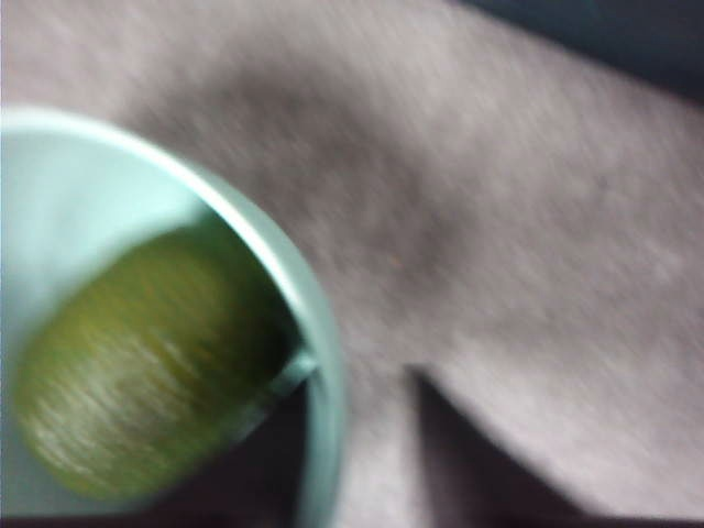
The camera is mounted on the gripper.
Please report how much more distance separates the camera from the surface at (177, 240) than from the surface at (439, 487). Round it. approximately 4 cm
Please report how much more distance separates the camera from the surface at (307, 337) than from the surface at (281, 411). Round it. approximately 2 cm
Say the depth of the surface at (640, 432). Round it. approximately 13 cm
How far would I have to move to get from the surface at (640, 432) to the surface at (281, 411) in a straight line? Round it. approximately 10 cm
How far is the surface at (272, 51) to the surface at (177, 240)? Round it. approximately 6 cm
